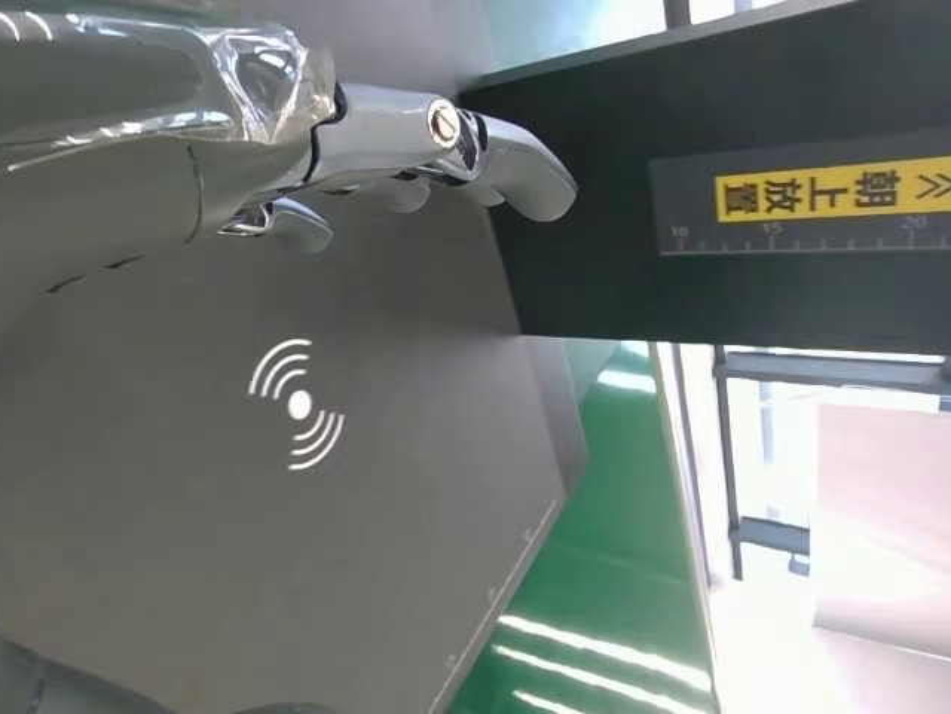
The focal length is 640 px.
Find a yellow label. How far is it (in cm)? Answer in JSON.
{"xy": [938, 185], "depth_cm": 23.1}
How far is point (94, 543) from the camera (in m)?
0.189
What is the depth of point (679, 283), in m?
0.312
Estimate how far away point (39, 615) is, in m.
0.176
